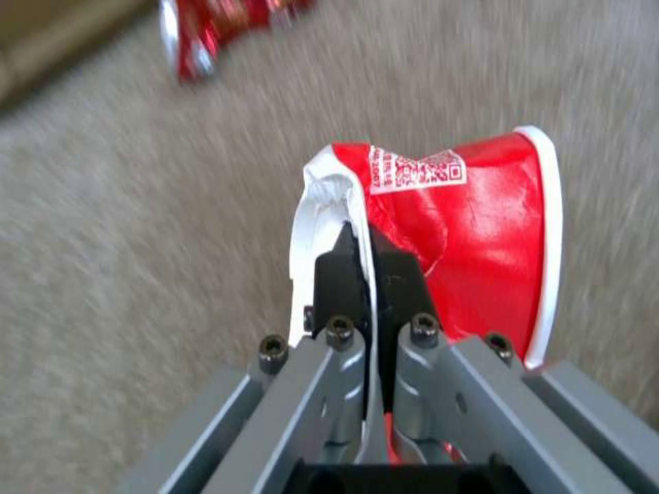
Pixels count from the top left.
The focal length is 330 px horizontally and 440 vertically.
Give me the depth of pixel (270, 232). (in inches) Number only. 7.9
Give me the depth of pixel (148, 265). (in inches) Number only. 7.9
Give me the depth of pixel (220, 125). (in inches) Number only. 9.0
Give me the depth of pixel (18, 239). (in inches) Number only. 8.4
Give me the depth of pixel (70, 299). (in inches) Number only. 7.8
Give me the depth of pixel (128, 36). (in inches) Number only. 10.4
